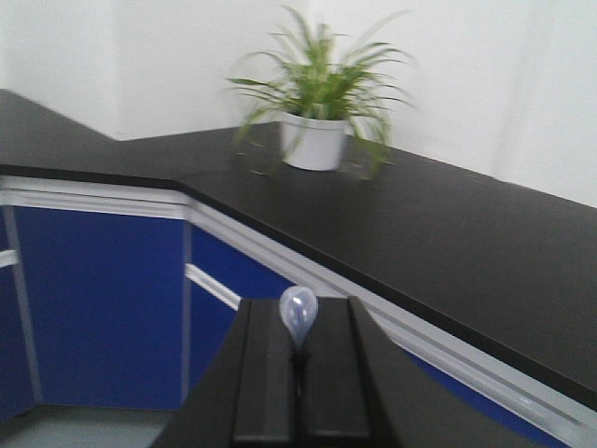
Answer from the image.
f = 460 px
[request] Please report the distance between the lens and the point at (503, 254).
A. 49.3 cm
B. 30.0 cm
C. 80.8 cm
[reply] C
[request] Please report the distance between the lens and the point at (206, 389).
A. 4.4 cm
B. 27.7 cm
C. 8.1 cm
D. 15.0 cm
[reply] C
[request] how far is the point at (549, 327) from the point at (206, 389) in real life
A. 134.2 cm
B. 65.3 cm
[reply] B
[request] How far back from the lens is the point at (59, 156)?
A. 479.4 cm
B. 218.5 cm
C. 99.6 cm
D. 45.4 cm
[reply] C
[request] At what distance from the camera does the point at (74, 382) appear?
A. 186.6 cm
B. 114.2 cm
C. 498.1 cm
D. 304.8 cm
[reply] B
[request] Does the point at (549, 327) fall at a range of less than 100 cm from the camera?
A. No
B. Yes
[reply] B
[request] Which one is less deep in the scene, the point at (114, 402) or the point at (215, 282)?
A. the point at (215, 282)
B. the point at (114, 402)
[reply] A
